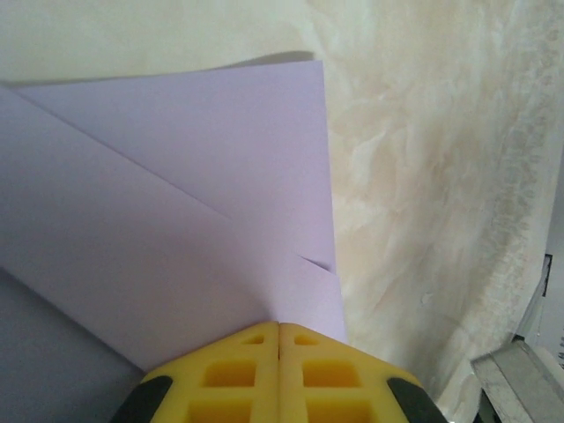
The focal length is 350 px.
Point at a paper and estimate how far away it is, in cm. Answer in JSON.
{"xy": [155, 272], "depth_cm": 6.8}
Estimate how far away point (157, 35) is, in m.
0.060
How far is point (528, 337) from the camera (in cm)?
52.7
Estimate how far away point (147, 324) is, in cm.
6.9
